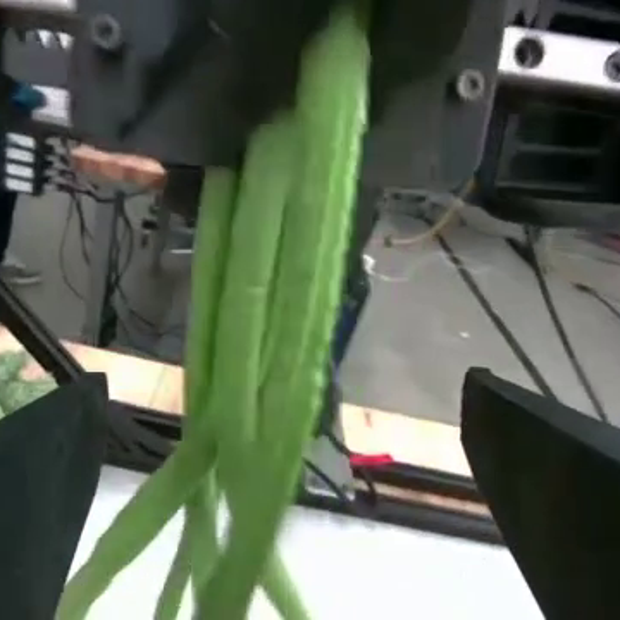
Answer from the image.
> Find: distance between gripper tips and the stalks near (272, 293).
Approx. 0.034 metres.
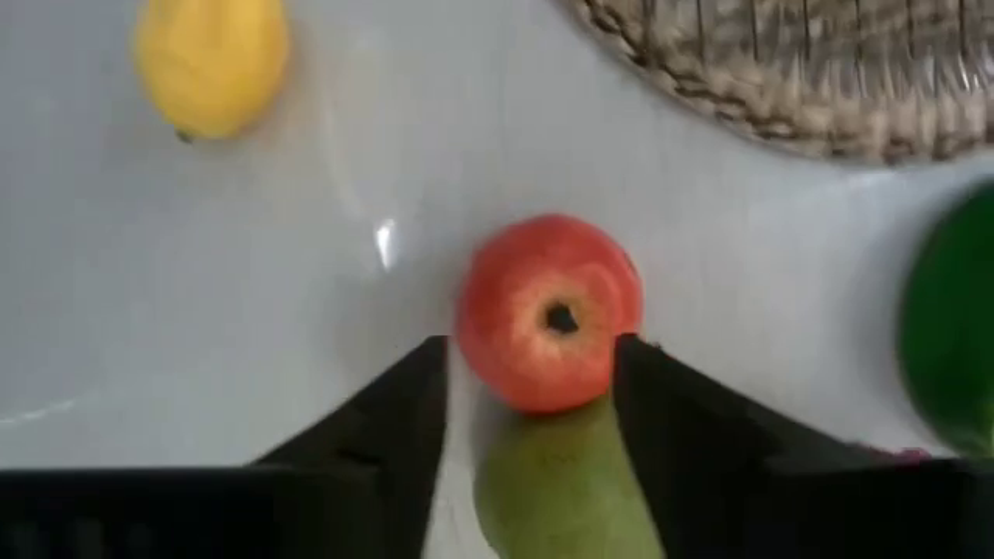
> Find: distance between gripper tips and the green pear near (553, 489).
Approx. 0.079 metres.
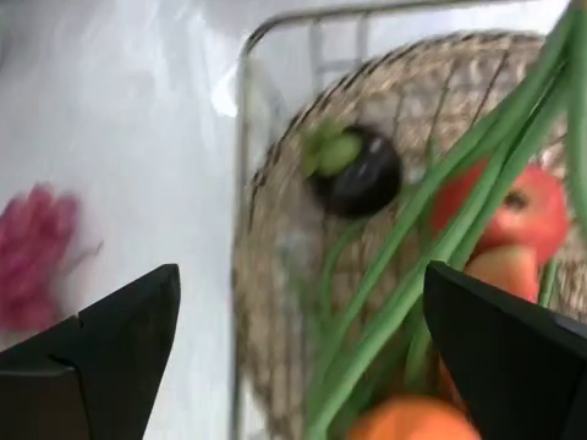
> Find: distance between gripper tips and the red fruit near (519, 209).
Approx. 0.155 metres.
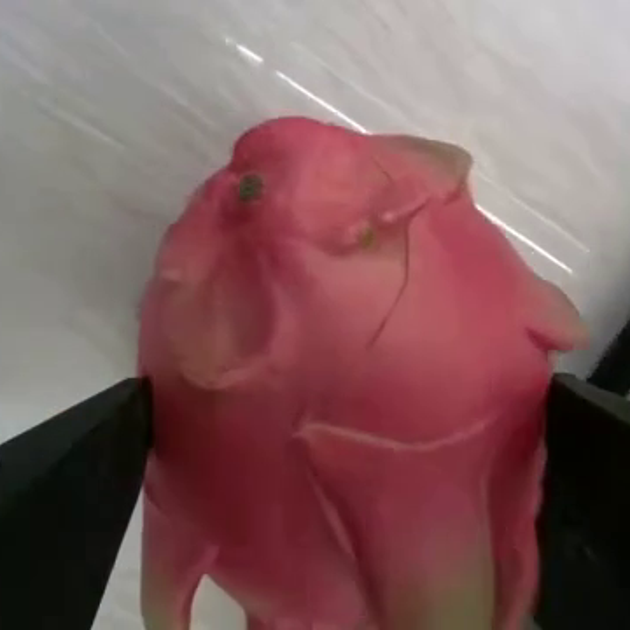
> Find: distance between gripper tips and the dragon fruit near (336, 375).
Approx. 0.027 metres.
